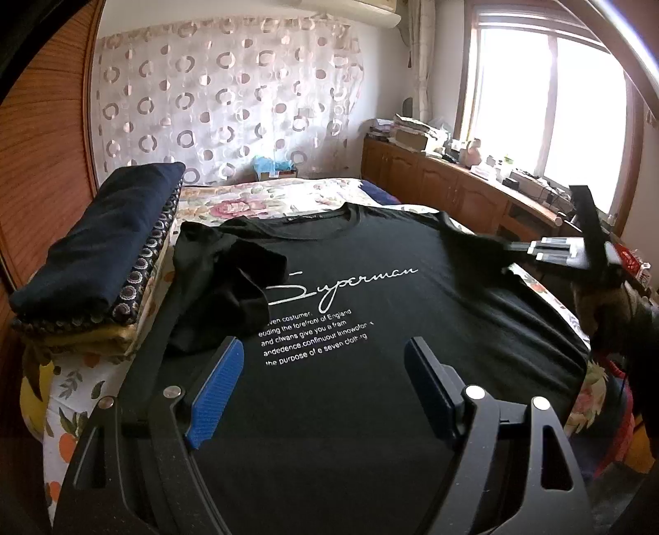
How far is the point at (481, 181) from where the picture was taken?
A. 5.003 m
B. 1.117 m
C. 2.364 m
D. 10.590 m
B. 1.117 m
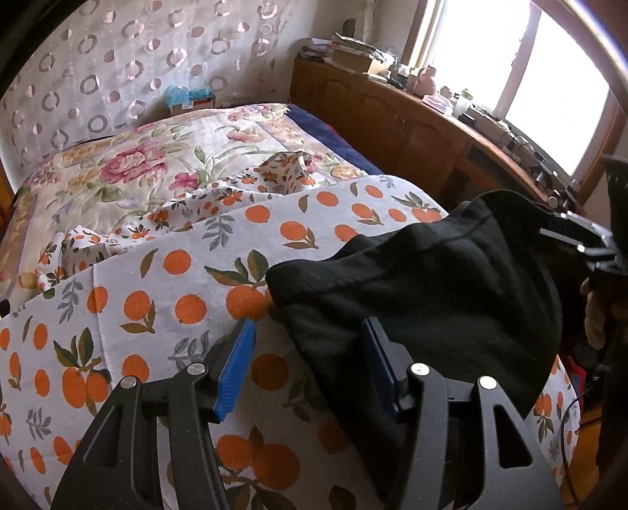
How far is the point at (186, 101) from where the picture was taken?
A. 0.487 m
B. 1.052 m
B. 1.052 m
